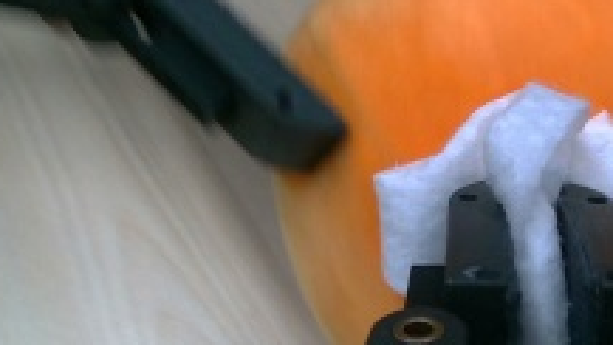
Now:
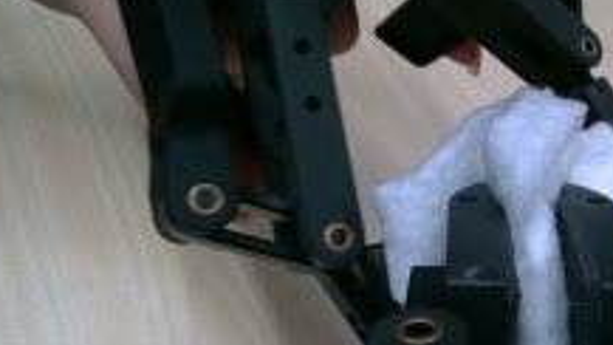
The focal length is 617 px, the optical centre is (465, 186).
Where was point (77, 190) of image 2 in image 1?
[5, 154]
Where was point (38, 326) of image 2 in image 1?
out of view
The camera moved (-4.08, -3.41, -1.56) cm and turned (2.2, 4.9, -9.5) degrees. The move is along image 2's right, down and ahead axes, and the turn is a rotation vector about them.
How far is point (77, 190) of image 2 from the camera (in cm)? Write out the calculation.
In image 1: (5, 154)
Lens distortion: small
Corrected for the turn = (5, 154) rotated by (-2.2, -4.9, 9.5) degrees = (-70, 91)
Parallax in x = -70 − 77 = -147 px
Pixels from centre = -70 − 465 = -535 px
Depth = (focal length × move right − pixels from centre × move ahead) ÷ parallax = (617 × (-4.08) − (-535) × (-1.56)) ÷ (-147) = (-2517.36 − 834.6) ÷ (-147) = -3351.96 ÷ (-147) = 22.8 cm
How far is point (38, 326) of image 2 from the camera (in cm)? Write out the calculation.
In image 1: out of view, so can't triangulate
Estimated depth ≈ 19.3 cm
